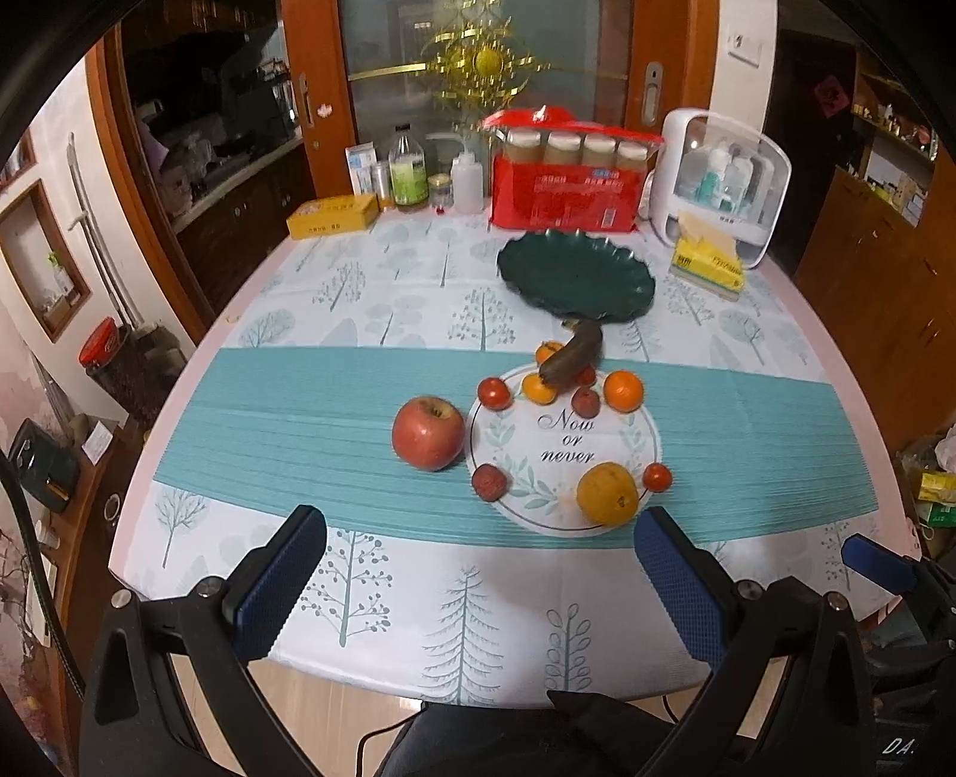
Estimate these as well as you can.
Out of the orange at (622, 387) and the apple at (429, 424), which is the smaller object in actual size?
the orange
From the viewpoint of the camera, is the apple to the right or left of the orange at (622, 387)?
left
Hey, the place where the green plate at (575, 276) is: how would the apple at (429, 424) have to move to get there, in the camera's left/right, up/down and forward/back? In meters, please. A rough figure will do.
0.19 meters right, 0.21 meters up, 0.21 meters forward
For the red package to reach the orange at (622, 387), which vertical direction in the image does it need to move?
down
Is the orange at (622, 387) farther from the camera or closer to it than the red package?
closer
